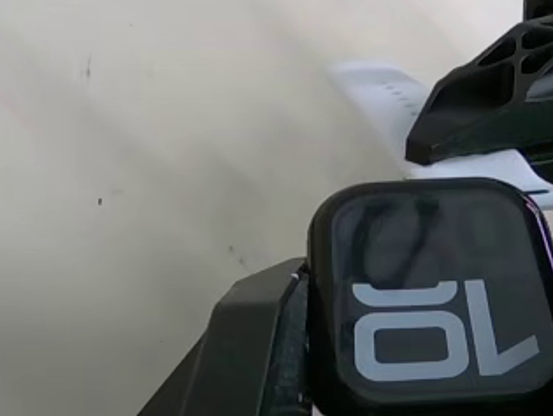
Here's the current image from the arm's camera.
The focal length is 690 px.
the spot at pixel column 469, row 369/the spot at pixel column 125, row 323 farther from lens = The spot at pixel column 125, row 323
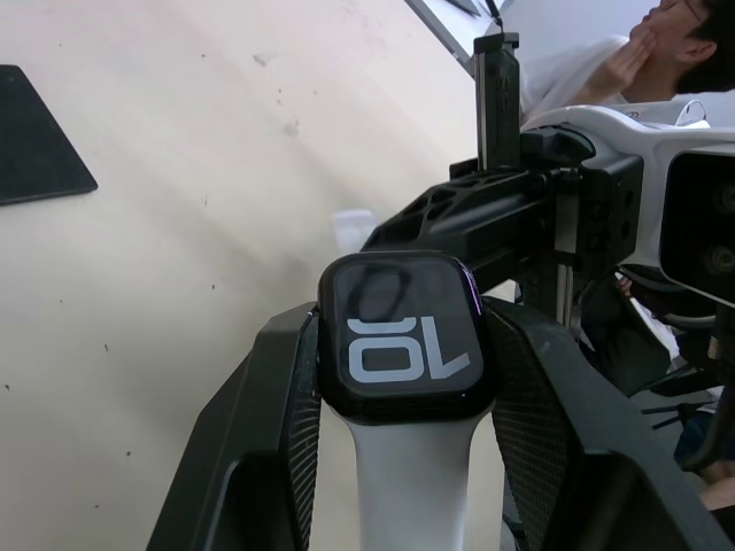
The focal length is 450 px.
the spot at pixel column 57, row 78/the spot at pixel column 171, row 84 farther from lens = The spot at pixel column 171, row 84
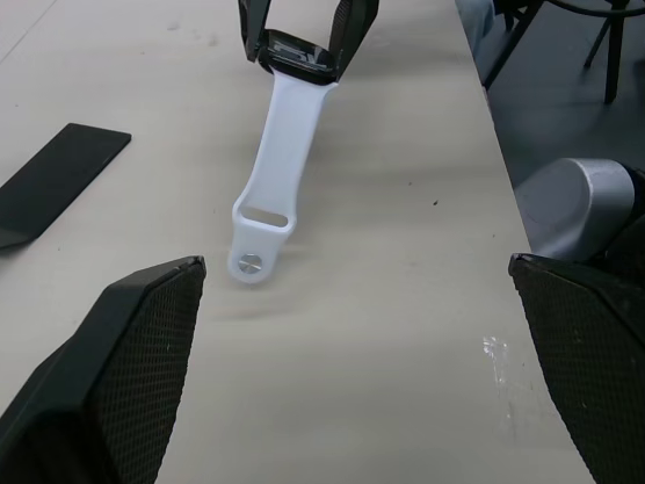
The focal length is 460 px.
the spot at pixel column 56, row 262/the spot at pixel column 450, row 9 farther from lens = The spot at pixel column 450, row 9
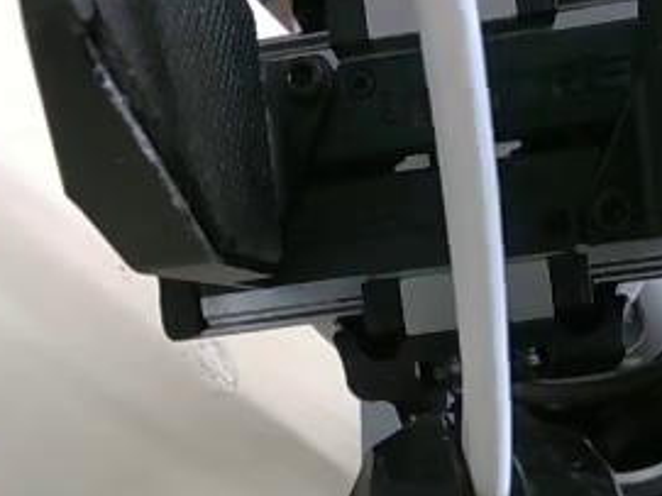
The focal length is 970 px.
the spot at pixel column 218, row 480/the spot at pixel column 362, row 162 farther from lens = The spot at pixel column 218, row 480
